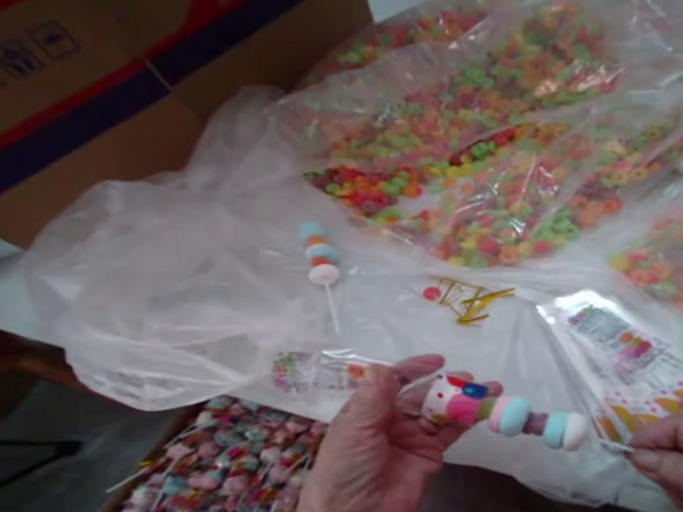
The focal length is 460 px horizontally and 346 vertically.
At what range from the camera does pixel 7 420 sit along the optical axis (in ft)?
4.57

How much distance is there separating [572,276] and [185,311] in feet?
1.09

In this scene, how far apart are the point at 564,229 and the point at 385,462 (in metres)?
0.32

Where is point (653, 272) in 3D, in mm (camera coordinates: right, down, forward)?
(258, 15, 337)

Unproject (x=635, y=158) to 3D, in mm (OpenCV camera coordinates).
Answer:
(288, -132, 419)

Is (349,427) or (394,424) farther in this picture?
(394,424)

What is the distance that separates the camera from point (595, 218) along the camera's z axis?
41.9cm

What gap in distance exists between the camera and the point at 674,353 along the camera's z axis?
0.927ft

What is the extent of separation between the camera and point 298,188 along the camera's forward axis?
1.839 ft

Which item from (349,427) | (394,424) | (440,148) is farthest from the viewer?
(440,148)

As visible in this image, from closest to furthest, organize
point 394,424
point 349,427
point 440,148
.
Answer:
point 349,427 < point 394,424 < point 440,148

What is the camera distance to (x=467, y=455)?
274 mm

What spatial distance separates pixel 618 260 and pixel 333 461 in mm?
311

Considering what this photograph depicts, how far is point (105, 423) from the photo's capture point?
1334 millimetres

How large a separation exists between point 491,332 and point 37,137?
19.78 inches

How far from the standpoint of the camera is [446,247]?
17.39 inches

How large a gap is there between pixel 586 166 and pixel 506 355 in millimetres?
282

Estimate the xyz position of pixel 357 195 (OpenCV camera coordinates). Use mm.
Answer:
(24, -89, 550)

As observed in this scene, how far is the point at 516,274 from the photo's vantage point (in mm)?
400

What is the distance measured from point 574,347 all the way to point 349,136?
425mm

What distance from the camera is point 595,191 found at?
0.43 m

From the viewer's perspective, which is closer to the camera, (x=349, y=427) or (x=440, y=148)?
(x=349, y=427)
